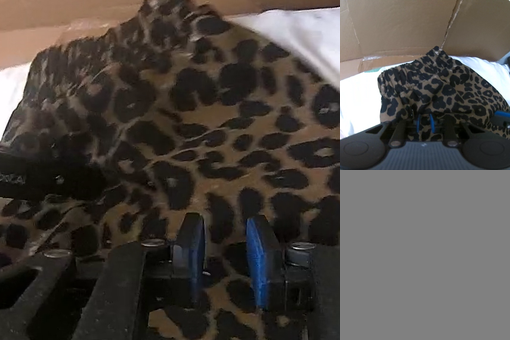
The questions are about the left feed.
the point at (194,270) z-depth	9.5 cm
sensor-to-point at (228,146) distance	20.4 cm
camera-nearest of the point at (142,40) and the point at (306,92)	the point at (306,92)
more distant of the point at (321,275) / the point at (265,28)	the point at (265,28)
